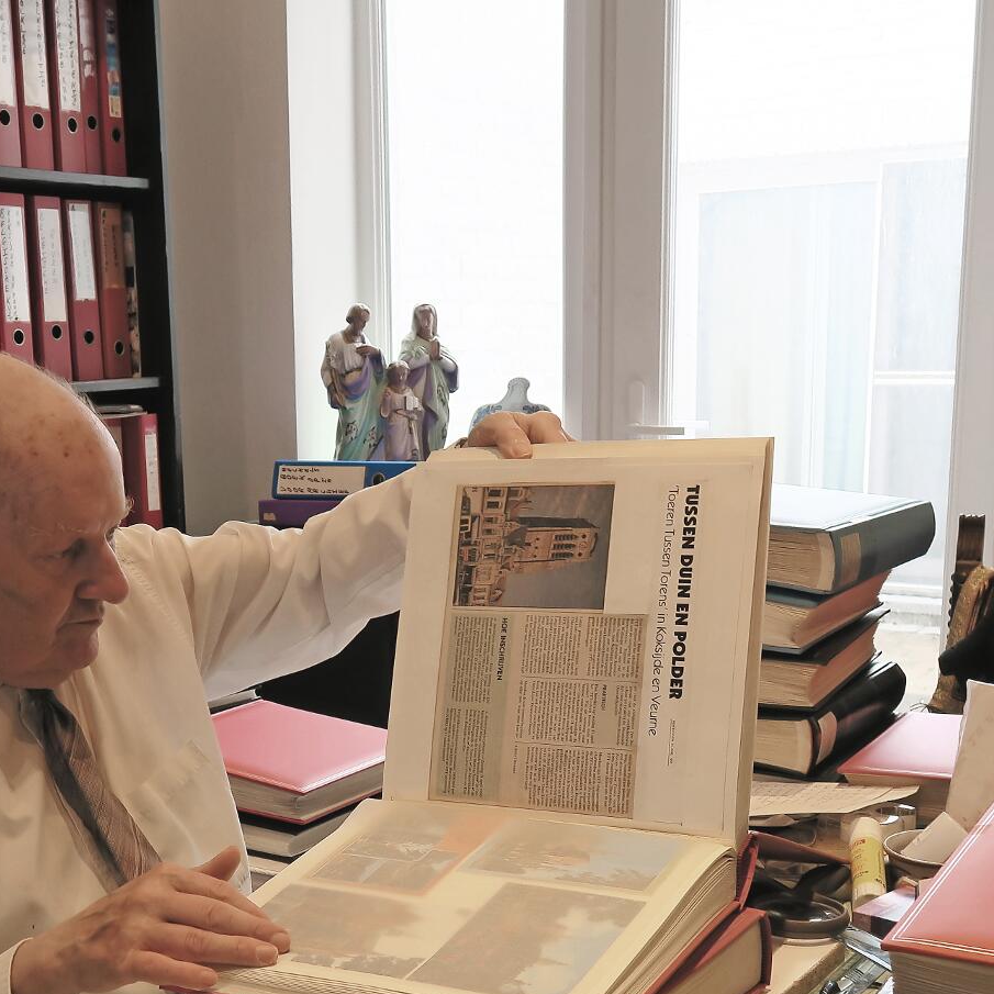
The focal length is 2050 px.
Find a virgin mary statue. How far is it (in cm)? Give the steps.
Pixel: (431, 376)
Opposite edges: (420, 304), (440, 447)
Size in the image = sqrt((440 - 420)**2 + (447 - 304)**2) = 144 px
Physical size ~ 23.9 cm
Depth = focal length * physical size / size in the image = 2050 * 23.9 / 144 = 340.2 cm
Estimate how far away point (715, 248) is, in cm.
334.7
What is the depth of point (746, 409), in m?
3.38
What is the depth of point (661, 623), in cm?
136.3
